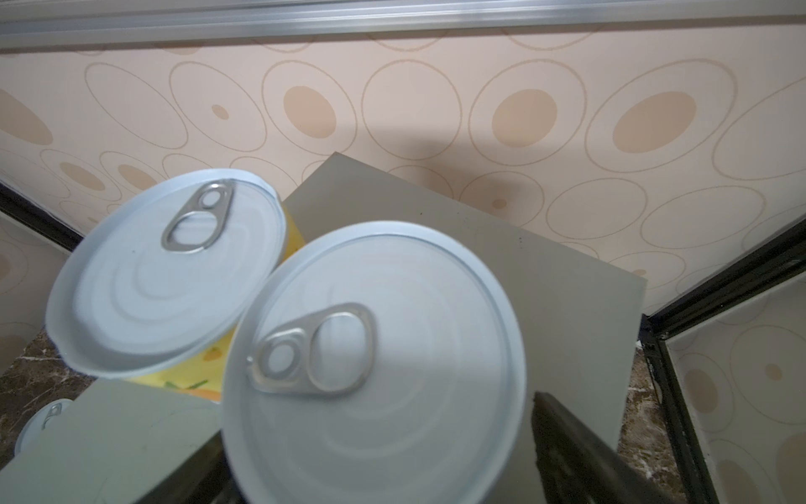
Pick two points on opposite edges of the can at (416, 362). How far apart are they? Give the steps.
Physical size ≈ 7.5 cm
Edges: (227, 362), (525, 362)
Apparent size = 525 − 227 = 298 px
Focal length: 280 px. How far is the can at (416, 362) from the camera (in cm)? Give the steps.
Depth = focal length × physical size ÷ apparent size = 280 × 7.5 ÷ 298 = 7.0 cm
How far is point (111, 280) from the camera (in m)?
0.094
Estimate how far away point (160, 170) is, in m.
0.431
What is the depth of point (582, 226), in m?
0.371
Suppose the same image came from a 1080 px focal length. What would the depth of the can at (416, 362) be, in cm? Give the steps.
Depth = focal length × physical size ÷ apparent size = 1080 × 7.5 ÷ 298 = 27.2 cm
